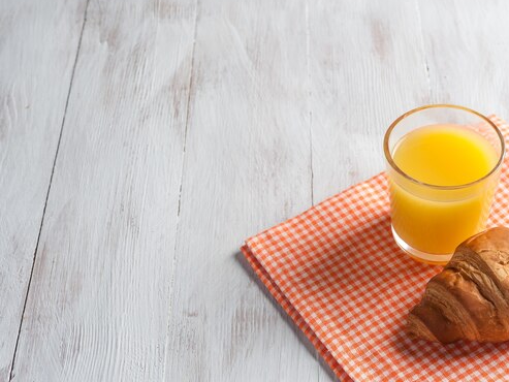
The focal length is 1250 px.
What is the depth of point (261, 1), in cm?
108.8
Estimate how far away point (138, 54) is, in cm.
103.5
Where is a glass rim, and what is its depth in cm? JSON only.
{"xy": [443, 186], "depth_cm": 79.5}
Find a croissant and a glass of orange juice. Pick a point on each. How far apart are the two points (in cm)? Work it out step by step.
Croissant: at (503, 286), depth ≈ 76.2 cm
Glass of orange juice: at (440, 179), depth ≈ 81.3 cm
Gap in the image plane ≈ 7.3 cm
Depth gap = 81.3 - 76.2 = 5.1 cm
Straight-line distance = √(gap in the image plane² + depth gap²) = √(7.3² + 5.1²) = 8.9 cm
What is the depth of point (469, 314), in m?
0.769
